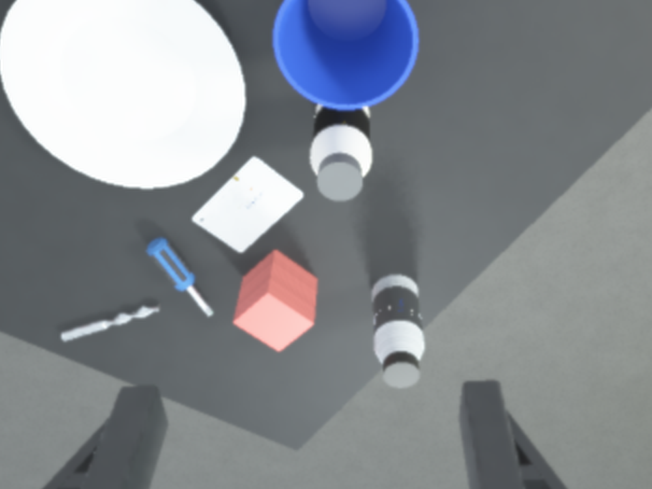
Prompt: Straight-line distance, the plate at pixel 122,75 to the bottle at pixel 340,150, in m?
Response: about 0.183 m

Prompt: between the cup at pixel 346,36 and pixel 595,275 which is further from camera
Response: pixel 595,275

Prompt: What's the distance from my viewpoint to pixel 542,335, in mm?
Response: about 1650 mm

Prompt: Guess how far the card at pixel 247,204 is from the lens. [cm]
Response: about 55.1 cm

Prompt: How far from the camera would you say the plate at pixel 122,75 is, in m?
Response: about 0.481 m

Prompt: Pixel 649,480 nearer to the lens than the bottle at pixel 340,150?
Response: no

